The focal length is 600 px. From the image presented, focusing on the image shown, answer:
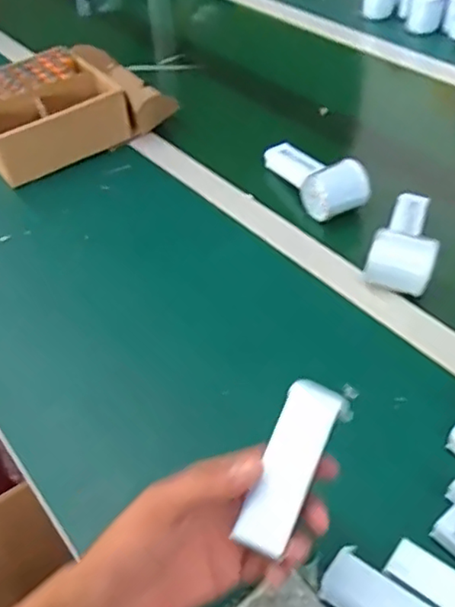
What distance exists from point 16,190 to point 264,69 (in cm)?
108.2

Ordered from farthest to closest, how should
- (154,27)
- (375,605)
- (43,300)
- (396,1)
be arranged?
1. (154,27)
2. (396,1)
3. (43,300)
4. (375,605)

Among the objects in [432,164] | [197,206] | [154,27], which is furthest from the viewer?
[432,164]

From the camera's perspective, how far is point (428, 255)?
0.588m

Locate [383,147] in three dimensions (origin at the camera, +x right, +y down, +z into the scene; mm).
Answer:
(454, -453, 1808)

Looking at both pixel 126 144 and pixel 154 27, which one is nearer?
pixel 126 144

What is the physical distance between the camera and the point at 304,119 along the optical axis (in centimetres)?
179.7

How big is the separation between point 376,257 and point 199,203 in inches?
9.52

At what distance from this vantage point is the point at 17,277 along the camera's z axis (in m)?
0.684

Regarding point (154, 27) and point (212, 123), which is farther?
point (212, 123)

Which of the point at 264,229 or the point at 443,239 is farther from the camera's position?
the point at 443,239

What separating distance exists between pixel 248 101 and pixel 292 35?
211 millimetres

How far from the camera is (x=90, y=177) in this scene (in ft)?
2.674

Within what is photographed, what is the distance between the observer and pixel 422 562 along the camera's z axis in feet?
1.332

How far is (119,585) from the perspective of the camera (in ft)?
1.138

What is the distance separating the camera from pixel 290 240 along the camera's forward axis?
0.704 m

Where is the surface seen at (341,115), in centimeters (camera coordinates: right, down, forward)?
(33.2, -54.7, 180.9)

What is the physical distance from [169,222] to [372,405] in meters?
0.342

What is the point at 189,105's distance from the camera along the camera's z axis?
1.700 m

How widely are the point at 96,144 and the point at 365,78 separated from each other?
3.697 feet

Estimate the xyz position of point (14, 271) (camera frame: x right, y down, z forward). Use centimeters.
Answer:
(-24.7, -3.8, 69.0)

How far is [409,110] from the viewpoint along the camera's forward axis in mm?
1730
